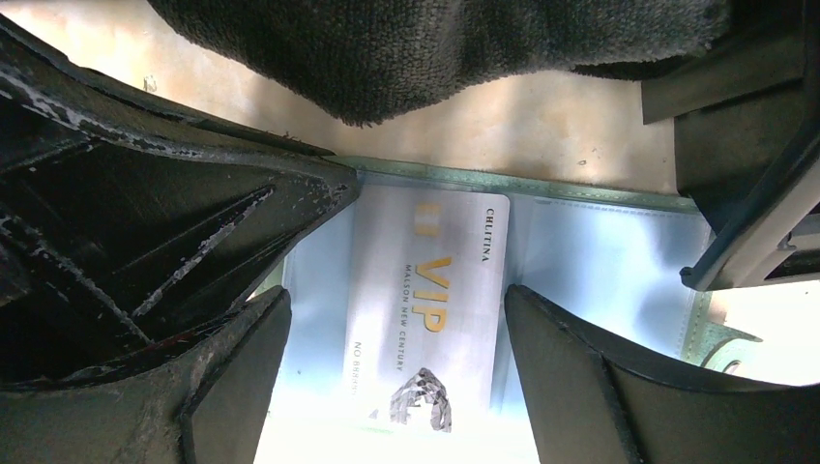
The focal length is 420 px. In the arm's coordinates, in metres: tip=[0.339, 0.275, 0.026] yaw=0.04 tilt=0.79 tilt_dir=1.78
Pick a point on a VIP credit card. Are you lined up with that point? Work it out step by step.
VIP credit card: pixel (428, 232)
Going straight down, the gripper lands at: (404, 285)
Offset right in the image: about 0.009 m
Offset up in the image: about 0.021 m
Image right, in the arm's axes = (cos(yaw), sin(yaw)) = (cos(0.04), sin(0.04)) = (0.999, 0.040)
Image up, in the arm's axes = (-sin(yaw), cos(yaw)) = (-0.040, 0.999)
Move = offset right * image right + offset up * image up = 0.009 * (0.999, 0.040) + 0.021 * (-0.040, 0.999) = (0.008, 0.021) m
Goal = tip + move = (0.339, 0.275) + (0.008, 0.021) = (0.347, 0.296) m
Distance to move = sqrt(0.008^2 + 0.021^2) = 0.022 m
Lined up (within 0.02 m)? 0.022 >= 0.02, so no
